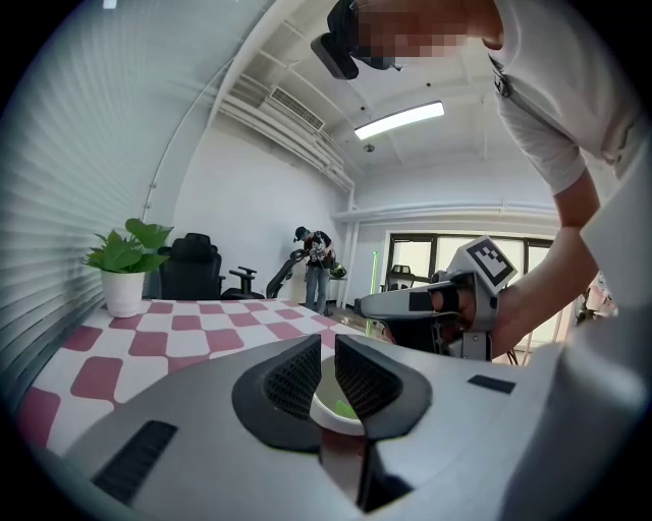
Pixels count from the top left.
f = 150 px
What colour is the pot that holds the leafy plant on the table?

The pot that holds the leafy plant is white.

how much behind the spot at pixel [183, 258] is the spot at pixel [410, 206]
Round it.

5 ft.

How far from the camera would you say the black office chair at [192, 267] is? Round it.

3 ft.

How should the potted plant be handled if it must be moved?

It should be grasped gently by the pot and kept upright, so that the leaves are not damaged and nothing spills.

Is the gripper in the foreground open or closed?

Partly open.

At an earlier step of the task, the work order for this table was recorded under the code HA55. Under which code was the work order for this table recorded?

Code HA55.

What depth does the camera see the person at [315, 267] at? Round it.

7 ft.

